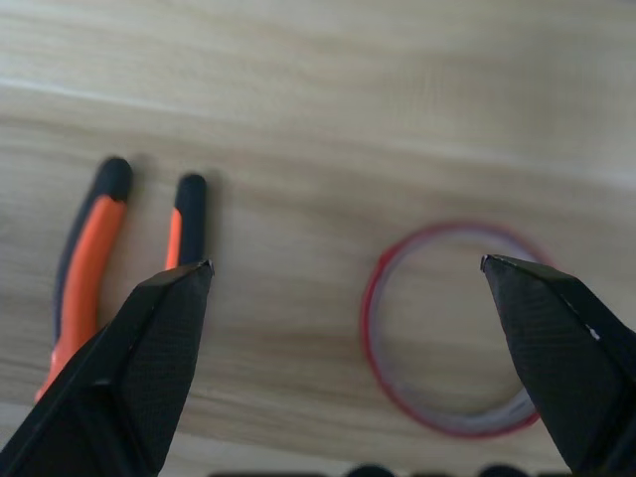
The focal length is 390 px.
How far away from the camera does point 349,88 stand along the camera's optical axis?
174mm

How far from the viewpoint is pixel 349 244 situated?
160 mm

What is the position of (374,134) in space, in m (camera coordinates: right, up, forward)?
(0.027, 0.045, 0.171)

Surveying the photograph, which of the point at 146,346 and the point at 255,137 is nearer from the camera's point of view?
the point at 146,346

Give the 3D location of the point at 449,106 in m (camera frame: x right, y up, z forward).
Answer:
(0.062, 0.059, 0.176)

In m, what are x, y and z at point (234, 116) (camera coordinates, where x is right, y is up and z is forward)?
(-0.034, 0.052, 0.169)

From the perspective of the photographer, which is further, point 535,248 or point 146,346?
point 535,248

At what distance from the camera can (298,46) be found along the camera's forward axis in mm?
176

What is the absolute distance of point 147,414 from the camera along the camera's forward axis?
0.220ft

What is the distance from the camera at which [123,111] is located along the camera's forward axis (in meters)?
0.168

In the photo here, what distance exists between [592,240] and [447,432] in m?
0.103

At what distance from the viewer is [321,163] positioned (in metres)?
0.167

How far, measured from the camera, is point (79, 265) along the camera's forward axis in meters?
0.139

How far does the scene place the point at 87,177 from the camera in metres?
0.162

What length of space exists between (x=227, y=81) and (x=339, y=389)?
0.450 ft

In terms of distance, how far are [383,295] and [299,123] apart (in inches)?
3.19

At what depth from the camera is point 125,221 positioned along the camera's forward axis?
0.157m

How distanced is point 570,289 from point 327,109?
125 millimetres

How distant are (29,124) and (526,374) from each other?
20.0cm

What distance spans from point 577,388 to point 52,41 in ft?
0.732

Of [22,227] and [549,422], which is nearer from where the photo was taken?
[549,422]
